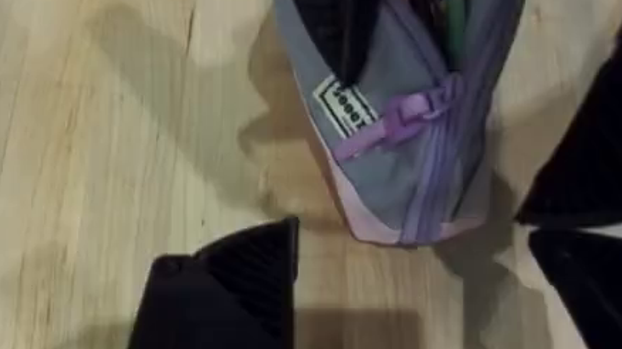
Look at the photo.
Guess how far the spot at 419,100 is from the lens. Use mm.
202 mm.

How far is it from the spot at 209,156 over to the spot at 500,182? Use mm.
161 mm.

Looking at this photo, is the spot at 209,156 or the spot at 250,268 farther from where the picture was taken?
The spot at 209,156.

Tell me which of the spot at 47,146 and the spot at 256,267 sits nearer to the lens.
The spot at 256,267.

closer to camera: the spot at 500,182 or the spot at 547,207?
The spot at 547,207.

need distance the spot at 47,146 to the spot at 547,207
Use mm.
247 mm.

